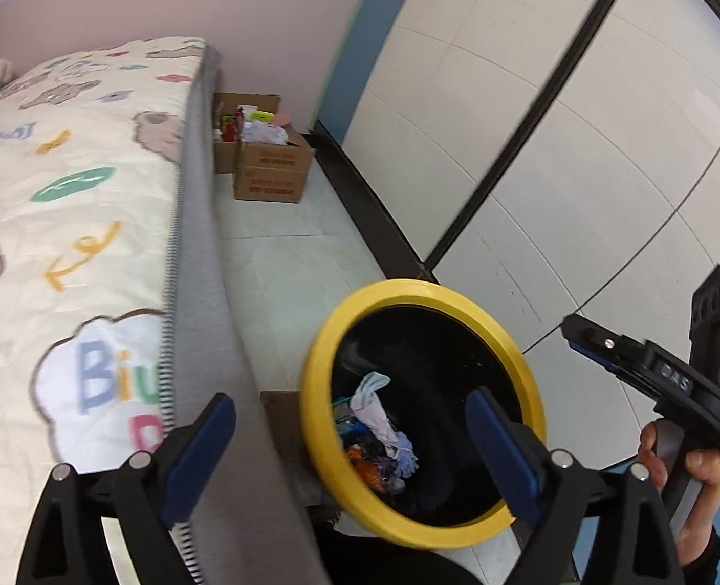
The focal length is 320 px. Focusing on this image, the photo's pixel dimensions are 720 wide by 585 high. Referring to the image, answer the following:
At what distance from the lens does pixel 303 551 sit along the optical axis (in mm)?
147

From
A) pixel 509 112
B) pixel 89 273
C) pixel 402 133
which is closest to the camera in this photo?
pixel 89 273

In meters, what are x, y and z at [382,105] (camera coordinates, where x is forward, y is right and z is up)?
(1.057, 0.089, 0.720)

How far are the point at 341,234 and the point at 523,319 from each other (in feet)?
2.618

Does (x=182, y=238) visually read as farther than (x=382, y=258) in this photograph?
No

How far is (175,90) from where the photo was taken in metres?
0.459

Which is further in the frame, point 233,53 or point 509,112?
point 233,53

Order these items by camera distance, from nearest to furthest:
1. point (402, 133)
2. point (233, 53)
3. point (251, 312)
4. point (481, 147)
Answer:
1. point (481, 147)
2. point (251, 312)
3. point (402, 133)
4. point (233, 53)

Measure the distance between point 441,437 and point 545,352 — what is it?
406 millimetres

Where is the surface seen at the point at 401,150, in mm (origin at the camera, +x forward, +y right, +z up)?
(1008, 147, 494)

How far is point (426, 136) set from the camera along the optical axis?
90.1cm

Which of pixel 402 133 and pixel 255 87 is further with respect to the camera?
pixel 255 87

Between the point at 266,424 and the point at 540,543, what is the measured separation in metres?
0.193

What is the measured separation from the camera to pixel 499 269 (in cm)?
75.5

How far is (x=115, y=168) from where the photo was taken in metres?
0.256

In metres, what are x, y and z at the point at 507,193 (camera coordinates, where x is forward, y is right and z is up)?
(0.699, 0.369, 0.250)

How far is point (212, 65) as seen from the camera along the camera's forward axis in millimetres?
859

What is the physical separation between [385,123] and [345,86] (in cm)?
41.8

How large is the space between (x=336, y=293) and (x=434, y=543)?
0.909m

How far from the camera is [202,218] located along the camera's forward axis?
29.1 cm

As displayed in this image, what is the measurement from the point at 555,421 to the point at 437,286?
573mm

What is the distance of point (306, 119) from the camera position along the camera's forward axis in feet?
5.099

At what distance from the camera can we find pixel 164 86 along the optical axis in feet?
1.496
